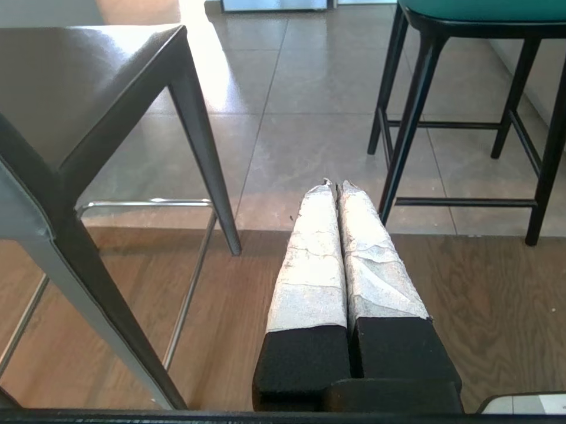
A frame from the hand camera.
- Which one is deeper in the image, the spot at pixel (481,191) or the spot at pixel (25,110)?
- The spot at pixel (481,191)
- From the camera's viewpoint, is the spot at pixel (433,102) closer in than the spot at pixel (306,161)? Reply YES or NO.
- NO
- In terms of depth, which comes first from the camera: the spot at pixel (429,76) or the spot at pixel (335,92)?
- The spot at pixel (429,76)
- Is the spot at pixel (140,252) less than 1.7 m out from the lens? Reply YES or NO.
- YES
